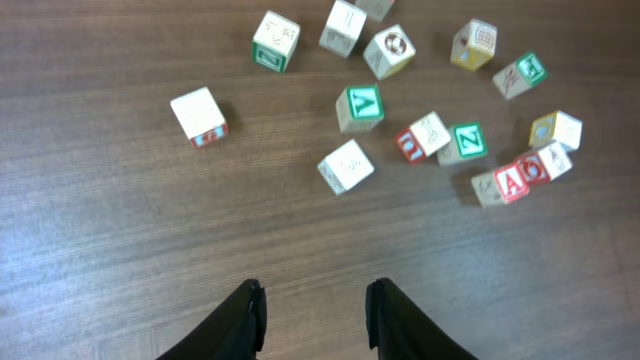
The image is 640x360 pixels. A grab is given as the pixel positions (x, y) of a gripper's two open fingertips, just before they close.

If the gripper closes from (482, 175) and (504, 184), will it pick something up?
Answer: No

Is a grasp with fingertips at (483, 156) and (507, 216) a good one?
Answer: Yes

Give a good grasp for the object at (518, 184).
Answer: [[481, 156], [508, 215]]

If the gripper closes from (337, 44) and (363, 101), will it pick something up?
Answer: No

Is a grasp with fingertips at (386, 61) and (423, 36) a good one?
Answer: No

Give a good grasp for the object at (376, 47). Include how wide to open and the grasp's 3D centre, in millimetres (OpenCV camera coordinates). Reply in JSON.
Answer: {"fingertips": [[370, 32], [399, 85]], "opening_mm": 59, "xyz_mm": [61, -115, 307]}

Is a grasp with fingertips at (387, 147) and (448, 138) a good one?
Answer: No

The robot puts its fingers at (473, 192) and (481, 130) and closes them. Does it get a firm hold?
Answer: No

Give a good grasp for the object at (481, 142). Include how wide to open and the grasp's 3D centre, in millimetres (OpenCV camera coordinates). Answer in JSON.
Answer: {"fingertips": [[426, 102], [427, 185]], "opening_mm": 81, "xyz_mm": [99, -35, 301]}

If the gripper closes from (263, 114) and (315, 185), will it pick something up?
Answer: No

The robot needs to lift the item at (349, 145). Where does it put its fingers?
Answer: [[306, 193], [370, 147]]

